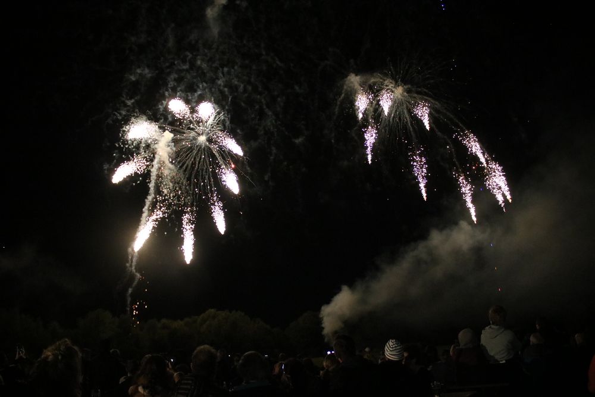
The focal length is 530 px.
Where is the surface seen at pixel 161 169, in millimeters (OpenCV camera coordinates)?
(-5242, -1124, 20375)

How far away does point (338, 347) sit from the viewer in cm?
522

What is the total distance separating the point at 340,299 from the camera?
54188mm

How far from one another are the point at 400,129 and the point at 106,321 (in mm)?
39840

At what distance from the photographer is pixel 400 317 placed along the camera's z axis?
4906 cm

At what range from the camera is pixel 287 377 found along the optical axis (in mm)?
6914

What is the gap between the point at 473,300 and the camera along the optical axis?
4466cm

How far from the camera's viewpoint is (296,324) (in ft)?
210

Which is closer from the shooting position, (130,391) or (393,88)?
(130,391)

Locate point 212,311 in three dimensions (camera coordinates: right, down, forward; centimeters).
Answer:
(-1009, 1336, 6247)

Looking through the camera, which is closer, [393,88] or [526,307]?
[393,88]

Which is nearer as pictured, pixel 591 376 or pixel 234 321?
pixel 591 376

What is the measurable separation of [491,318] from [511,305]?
3814cm

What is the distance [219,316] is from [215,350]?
191 feet

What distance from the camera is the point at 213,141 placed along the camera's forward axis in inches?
784

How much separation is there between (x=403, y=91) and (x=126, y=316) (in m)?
43.1

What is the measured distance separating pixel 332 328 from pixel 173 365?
43683 mm

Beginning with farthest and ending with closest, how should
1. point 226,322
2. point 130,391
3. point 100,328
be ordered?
point 226,322 → point 100,328 → point 130,391

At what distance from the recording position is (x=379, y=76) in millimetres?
19250

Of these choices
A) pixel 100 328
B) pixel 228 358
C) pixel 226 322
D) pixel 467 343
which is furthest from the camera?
pixel 226 322

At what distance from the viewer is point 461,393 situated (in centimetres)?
545

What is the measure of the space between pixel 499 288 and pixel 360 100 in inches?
1106

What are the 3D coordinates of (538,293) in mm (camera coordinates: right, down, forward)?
(18119, 7167, 39781)
